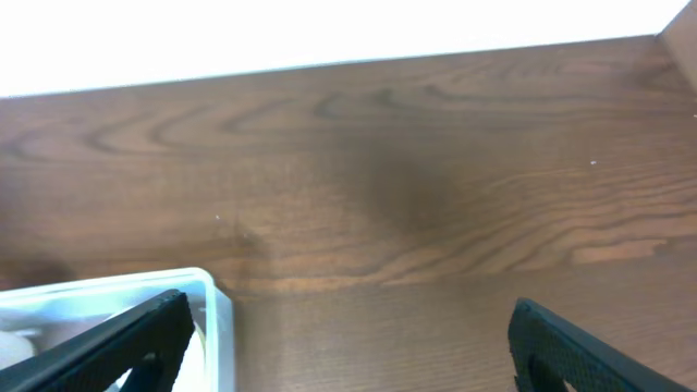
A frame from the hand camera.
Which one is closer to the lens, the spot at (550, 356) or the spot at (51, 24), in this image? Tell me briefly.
Going with the spot at (550, 356).
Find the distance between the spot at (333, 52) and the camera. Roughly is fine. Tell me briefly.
Close to 21 inches.
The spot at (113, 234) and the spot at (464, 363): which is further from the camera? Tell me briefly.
The spot at (113, 234).
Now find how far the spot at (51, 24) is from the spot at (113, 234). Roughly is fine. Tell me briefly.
roughly 11 inches
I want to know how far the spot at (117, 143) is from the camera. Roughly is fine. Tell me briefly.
Close to 20 inches.
